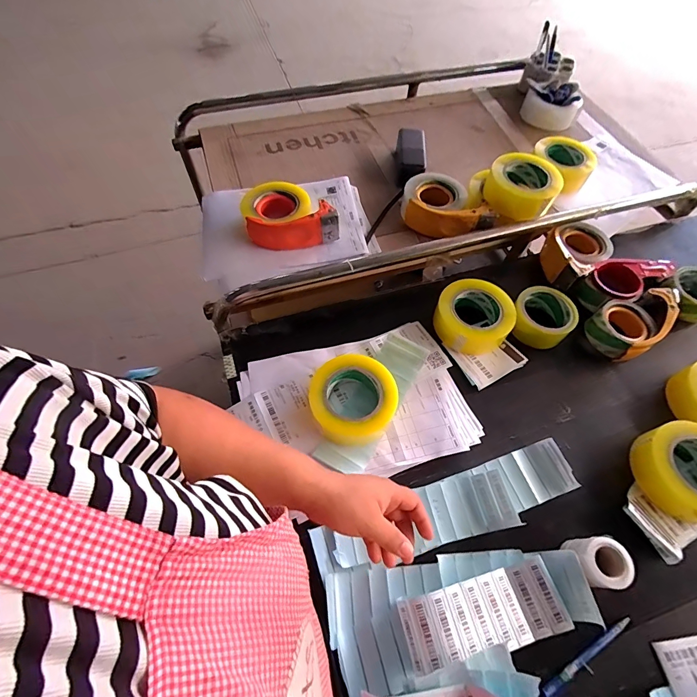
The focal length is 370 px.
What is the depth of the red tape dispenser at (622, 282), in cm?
67.2
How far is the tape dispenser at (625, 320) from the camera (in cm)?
61.9
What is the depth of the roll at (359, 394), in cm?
53.6
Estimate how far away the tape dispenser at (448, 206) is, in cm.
70.0
